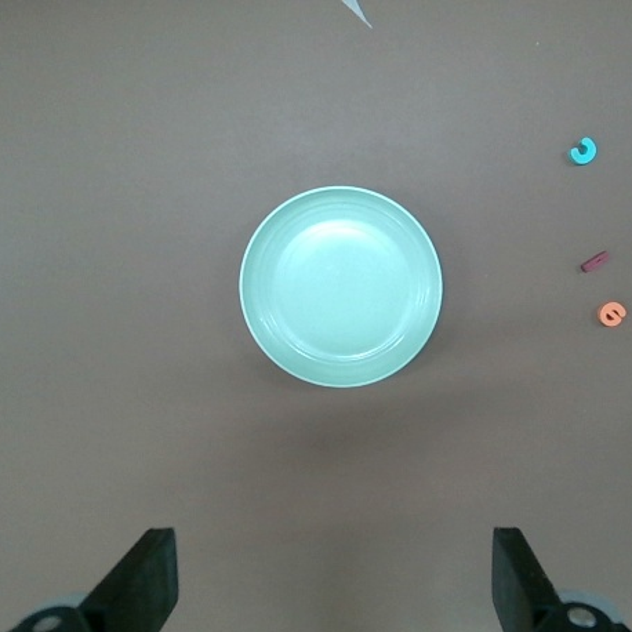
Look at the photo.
Determine the axial distance between the fingertips and the green plate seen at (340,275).
a. 38 cm
b. 26 cm
a. 38 cm
Determine whether the gripper is lined up with the green plate to a tolerance of 4.8 cm.
a. No
b. Yes
a. No
